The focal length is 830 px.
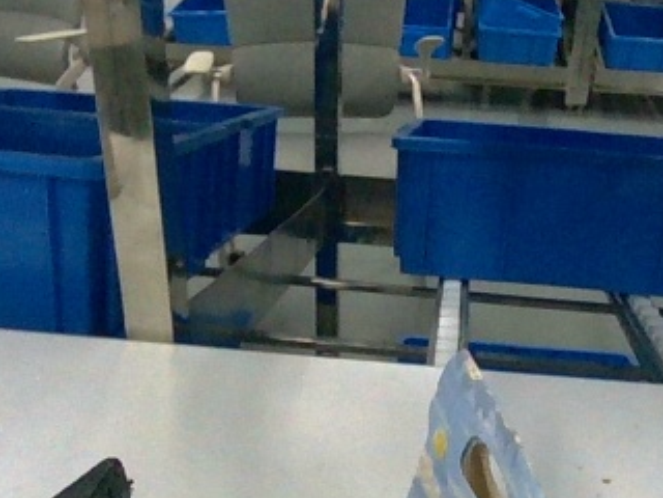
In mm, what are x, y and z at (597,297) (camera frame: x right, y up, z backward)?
(382, -70, -1160)

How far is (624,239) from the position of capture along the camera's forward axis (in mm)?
966

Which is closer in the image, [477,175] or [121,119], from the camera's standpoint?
[121,119]

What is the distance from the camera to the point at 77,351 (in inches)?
25.11

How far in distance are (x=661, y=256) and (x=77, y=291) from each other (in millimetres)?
657

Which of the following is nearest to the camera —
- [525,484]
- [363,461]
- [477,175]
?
[525,484]

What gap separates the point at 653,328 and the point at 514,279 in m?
0.188

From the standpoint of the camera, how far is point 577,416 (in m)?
0.563

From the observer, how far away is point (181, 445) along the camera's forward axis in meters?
0.542

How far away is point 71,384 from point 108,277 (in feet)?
0.500

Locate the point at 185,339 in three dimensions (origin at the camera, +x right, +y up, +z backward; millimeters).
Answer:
(-113, -71, -658)

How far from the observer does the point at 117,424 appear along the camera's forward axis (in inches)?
22.15

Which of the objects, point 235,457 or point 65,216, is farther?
point 65,216

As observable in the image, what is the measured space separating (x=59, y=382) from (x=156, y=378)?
0.068 m

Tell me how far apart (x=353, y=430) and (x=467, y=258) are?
0.490 metres

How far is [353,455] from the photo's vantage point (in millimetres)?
531

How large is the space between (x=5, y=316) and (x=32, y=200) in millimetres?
111

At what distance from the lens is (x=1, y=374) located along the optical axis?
0.612 meters

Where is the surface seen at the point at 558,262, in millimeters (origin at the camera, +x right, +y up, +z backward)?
(276, -17, -989)

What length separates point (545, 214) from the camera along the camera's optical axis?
972 mm

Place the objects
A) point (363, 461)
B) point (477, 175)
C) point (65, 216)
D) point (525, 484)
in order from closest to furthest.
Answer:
point (525, 484)
point (363, 461)
point (65, 216)
point (477, 175)

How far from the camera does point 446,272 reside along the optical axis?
3.336 feet
